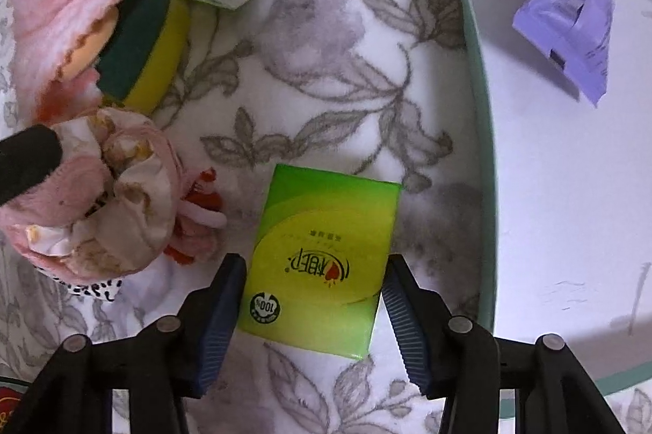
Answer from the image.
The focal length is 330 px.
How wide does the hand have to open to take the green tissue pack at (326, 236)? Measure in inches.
1.7 inches or so.
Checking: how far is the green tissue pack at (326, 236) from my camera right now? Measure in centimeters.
About 10.4 centimeters from the camera.
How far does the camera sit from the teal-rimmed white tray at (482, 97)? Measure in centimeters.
It's roughly 10.7 centimeters from the lens.
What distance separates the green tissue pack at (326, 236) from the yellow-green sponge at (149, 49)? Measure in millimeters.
Around 121 millimeters, point to point.
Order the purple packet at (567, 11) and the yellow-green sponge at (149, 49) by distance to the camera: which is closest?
The purple packet is closer.
